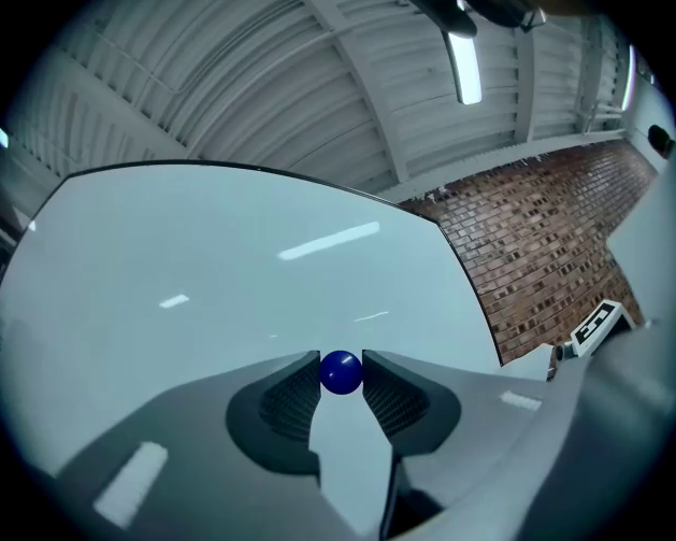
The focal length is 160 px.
1. What distance separates the spot at (263, 138) from the camera?
Around 88.6 centimeters
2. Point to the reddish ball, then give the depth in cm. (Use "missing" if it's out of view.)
missing
3. How far into the scene is the blue ball, counting from the camera? (Use "missing" if it's out of view.)
Around 9.9 centimeters
4. Measured from the camera, is the spot at (312, 359) farther than the spot at (370, 134)?
No
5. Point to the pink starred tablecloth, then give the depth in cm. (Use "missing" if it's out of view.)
missing
